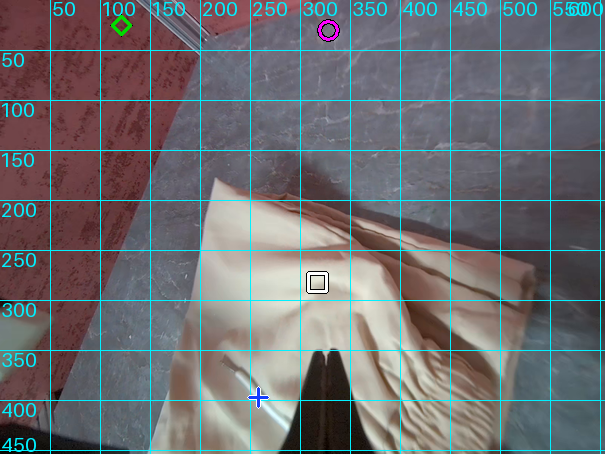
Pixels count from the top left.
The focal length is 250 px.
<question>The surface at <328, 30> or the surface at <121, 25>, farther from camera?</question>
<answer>the surface at <121, 25></answer>
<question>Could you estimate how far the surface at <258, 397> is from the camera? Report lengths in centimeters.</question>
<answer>19.0 centimetres</answer>
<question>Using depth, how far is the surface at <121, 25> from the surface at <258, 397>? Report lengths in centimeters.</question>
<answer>60.7 centimetres</answer>
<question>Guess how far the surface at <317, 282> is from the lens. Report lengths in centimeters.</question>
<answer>18.0 centimetres</answer>
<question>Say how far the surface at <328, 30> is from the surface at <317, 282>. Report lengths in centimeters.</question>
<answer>28.2 centimetres</answer>
